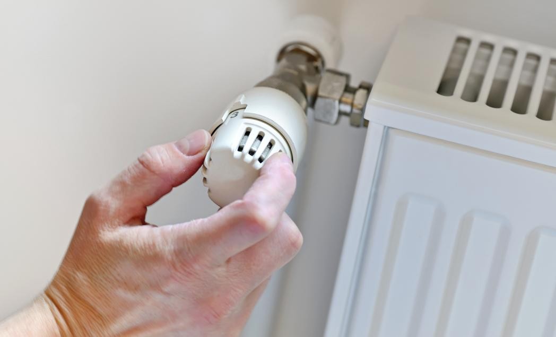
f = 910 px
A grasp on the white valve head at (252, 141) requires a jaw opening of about 4 cm.
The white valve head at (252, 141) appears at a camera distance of 44 cm.
